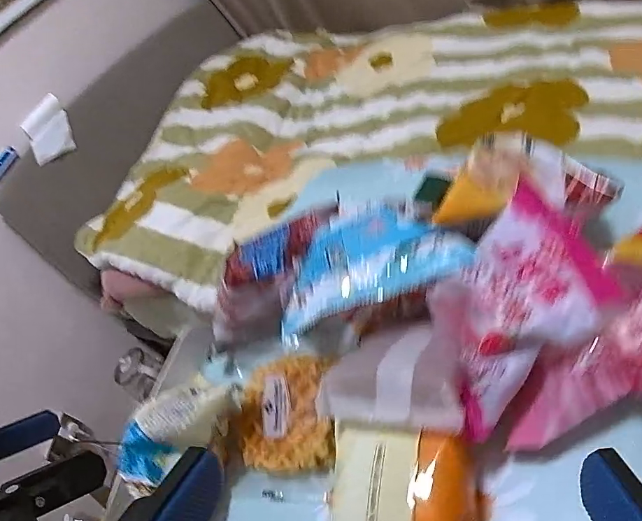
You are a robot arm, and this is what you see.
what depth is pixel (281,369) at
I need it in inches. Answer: about 11.1 inches
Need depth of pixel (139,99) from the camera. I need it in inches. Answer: about 50.1 inches
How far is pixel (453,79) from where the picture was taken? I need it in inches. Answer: about 34.1 inches
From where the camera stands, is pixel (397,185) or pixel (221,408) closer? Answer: pixel (221,408)
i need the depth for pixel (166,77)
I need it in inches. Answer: about 52.8 inches
